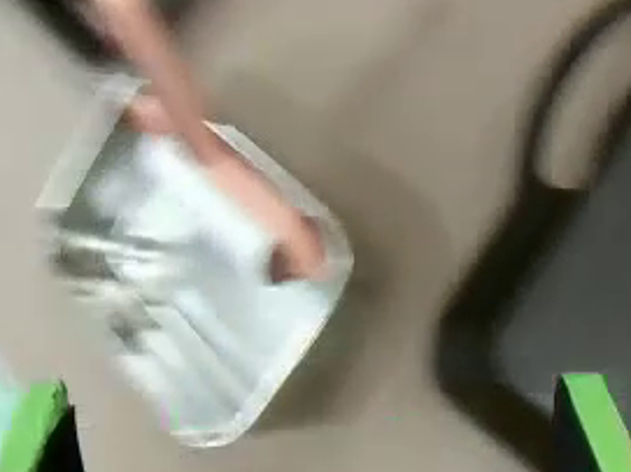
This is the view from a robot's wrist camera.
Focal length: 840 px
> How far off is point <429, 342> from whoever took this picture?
Approximately 38.0 centimetres
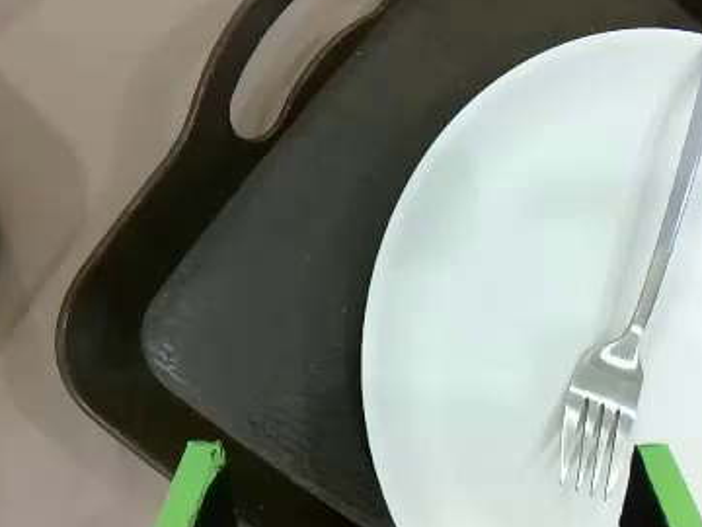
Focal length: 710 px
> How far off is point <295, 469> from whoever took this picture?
Approximately 23.4 centimetres
